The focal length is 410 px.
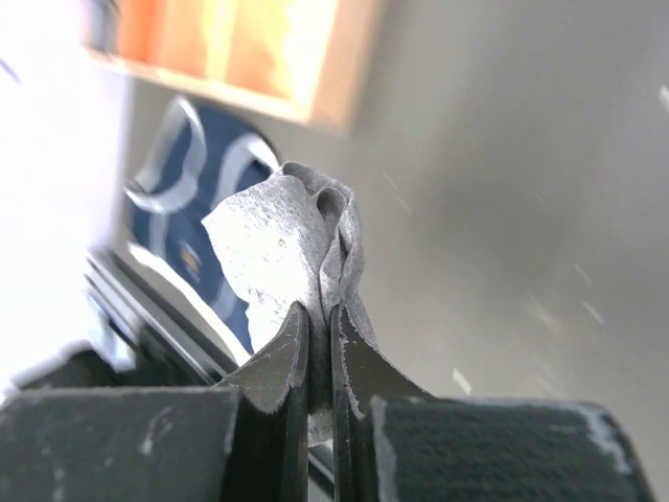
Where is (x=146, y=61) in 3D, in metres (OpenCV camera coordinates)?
(-0.206, -0.212, 0.445)

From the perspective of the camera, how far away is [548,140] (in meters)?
0.224

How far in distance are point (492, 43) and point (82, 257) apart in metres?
0.685

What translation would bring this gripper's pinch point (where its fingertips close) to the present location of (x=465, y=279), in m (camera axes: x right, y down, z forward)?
(0.087, -0.004, 0.110)

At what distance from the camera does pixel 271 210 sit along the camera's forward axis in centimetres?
14.1

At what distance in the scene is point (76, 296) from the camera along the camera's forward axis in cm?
69.4

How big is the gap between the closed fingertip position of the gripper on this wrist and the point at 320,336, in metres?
0.041

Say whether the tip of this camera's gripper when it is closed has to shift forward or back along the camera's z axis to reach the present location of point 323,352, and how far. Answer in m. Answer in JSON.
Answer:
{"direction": "back", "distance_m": 0.053}

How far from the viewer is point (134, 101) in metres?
0.551

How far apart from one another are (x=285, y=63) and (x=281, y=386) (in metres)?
0.336

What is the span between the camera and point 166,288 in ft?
1.685

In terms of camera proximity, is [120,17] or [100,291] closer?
[120,17]

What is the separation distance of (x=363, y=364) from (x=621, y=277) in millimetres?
181

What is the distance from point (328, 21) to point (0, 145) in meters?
0.527

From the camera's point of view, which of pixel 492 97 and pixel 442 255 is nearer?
pixel 492 97

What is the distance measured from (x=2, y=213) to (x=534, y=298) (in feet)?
2.238

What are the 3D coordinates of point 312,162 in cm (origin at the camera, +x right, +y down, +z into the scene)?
(-1.9, -7.6, 34.0)

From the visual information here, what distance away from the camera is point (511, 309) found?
0.241 m

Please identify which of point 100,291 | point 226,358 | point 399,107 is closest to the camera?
point 399,107

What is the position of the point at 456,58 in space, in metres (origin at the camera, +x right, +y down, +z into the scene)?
(0.077, -0.124, 0.256)

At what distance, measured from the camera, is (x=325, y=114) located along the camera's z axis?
0.950 ft

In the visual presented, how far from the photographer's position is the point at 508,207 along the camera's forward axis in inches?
9.44

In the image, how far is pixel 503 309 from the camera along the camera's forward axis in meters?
0.244

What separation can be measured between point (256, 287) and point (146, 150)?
45.8cm

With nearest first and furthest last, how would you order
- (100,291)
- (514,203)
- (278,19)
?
(514,203) → (278,19) → (100,291)

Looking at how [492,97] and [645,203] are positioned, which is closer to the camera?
[645,203]

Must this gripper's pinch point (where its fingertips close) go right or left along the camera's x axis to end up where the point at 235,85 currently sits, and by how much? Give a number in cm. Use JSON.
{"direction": "left", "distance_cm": 9.1}
